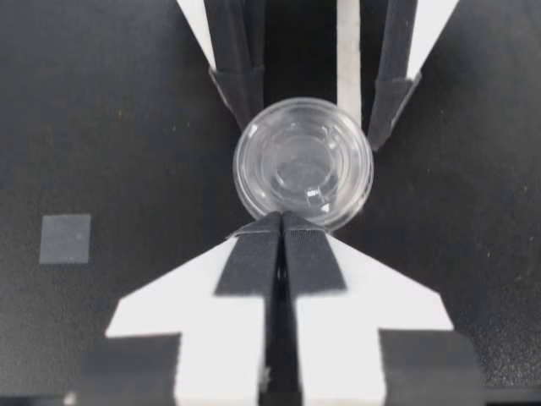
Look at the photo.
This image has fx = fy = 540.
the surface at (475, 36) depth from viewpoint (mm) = 213
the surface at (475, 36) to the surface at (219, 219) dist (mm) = 123
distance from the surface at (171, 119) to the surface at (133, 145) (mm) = 18
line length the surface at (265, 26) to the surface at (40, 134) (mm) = 100
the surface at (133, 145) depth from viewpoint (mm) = 211
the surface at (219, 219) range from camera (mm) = 203
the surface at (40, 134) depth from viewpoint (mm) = 214
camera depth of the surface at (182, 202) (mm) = 205
